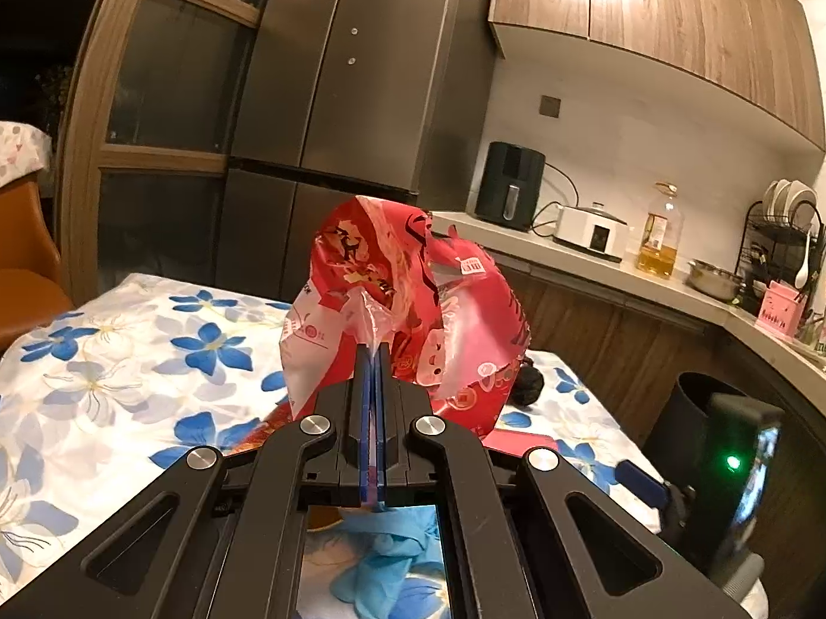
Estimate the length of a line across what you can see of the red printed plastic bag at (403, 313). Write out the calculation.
True size ≈ 10.5 cm
Endpoints: (293, 303), (527, 326)
Size in the image = √((527 − 293)² + (326 − 303)²) = 235 px
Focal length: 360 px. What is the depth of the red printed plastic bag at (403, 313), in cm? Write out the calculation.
Distance from the camera = focal length × true size ÷ size in the image = 360 × 10.5 ÷ 235 = 16.1 cm
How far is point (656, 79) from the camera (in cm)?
90.3
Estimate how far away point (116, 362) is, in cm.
28.2
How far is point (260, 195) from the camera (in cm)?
112.6
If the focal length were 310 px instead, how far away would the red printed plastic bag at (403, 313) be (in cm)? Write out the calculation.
Distance from the camera = focal length × true size ÷ size in the image = 310 × 10.5 ÷ 235 = 13.9 cm
